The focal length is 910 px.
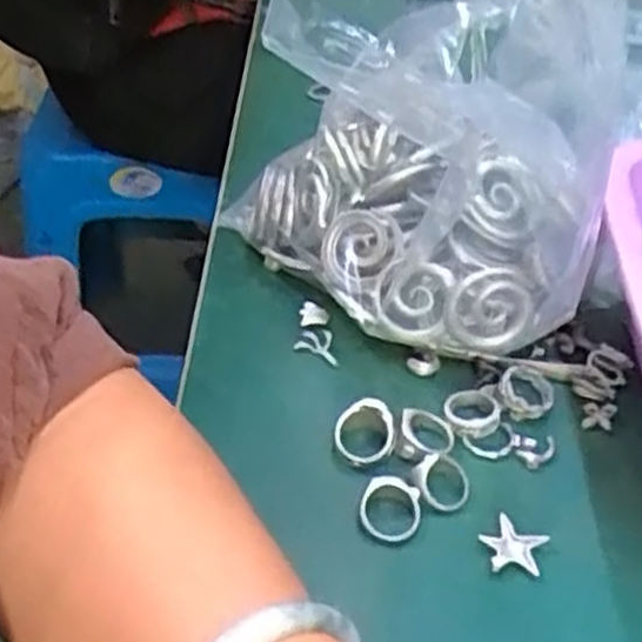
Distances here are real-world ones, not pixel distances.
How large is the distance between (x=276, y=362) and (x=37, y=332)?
0.499 ft

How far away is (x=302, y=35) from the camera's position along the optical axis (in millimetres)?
335

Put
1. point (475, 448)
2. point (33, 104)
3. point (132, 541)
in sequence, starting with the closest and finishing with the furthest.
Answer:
1. point (132, 541)
2. point (475, 448)
3. point (33, 104)

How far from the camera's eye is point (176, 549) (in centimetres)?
26.3

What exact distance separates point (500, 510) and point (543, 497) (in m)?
0.020

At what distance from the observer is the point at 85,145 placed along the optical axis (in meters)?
0.975

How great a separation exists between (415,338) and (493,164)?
0.270 ft

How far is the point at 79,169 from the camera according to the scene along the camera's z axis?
101.1cm

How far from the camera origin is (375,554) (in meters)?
0.346

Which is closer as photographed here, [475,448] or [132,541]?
[132,541]

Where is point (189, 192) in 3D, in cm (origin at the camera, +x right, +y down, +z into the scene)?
(-14.5, -14.2, 100.5)

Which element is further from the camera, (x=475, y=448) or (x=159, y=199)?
(x=159, y=199)

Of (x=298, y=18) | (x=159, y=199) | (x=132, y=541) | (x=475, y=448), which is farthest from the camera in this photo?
(x=159, y=199)

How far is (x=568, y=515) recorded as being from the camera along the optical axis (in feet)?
1.168

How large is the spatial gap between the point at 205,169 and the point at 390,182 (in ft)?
1.758

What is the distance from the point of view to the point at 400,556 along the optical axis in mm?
344

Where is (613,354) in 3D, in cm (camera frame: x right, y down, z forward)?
(12.8, 1.5, 40.9)

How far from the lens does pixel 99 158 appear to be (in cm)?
98.1

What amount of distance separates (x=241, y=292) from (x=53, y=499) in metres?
0.198

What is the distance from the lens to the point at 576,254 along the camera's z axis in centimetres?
38.6

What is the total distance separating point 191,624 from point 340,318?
0.203 metres

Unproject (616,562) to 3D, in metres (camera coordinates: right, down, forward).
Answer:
(0.110, 0.090, 0.347)

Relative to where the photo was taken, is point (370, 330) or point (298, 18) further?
point (370, 330)
